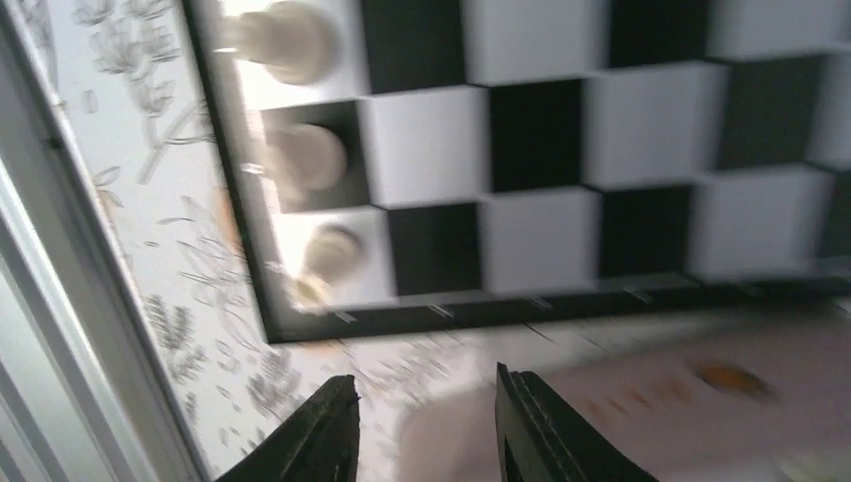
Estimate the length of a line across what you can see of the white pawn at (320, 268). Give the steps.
True span ≈ 1.4 cm
Edge pixels: (304, 256), (339, 282)
Span in pixels = √((339 − 304)² + (282 − 256)²) = 44 px
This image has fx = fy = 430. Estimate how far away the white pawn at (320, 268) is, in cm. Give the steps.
Depth = focal length × true span / span in pixels = 430 × 1.4 / 44 = 13.7 cm
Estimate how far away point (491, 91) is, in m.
0.12
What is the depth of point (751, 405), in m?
0.12
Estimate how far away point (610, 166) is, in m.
0.12
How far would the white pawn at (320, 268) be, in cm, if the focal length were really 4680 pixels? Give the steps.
Depth = focal length × true span / span in pixels = 4680 × 1.4 / 44 = 148.9 cm
